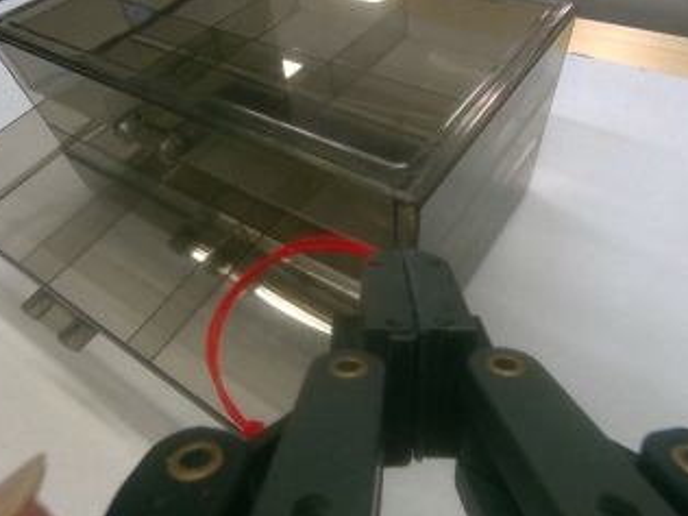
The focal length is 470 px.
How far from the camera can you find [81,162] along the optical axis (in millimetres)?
264

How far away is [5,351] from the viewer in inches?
9.24

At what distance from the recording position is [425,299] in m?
0.09

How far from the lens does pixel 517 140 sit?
0.19m

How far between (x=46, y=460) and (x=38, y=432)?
15 millimetres

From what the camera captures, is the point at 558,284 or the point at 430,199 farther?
the point at 558,284

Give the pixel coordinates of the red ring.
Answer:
(227, 323)

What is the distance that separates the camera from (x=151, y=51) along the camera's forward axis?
0.25 meters

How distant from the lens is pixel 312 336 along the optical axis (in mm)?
220

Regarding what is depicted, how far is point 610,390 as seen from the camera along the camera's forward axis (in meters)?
0.19

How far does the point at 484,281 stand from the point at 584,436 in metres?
0.18

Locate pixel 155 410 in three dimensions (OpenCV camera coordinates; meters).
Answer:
(-0.082, 0.066, 0.208)

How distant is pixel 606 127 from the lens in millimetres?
291

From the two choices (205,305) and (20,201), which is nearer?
(205,305)

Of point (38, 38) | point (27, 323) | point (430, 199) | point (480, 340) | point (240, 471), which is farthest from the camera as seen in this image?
point (27, 323)

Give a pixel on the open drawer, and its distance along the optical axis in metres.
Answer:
[96, 227], 0.274 metres

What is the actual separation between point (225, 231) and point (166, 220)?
2.04 inches

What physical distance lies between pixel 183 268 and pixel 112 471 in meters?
0.10

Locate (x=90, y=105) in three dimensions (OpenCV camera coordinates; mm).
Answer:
(-113, -68, 213)
